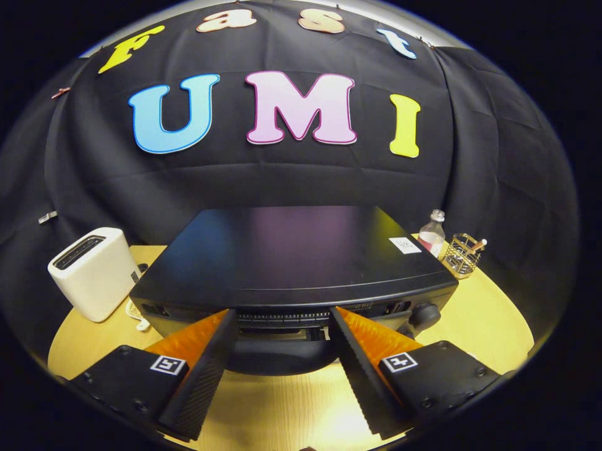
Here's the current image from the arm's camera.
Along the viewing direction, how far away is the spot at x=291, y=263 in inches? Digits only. 7.4
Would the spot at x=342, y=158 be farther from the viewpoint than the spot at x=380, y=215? Yep.
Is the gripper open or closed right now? The gripper is open, with a gap between its two fingers.
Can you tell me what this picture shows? A fisheye view shows a two-fingered gripper in front of a large black box-like device on a wooden table, with a white appliance to the left, a bottle and a small holder to the right, and colourful letters on a dark curtain behind.
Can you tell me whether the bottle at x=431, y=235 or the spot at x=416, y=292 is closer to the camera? spot at x=416, y=292
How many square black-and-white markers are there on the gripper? There are two, one on each side.
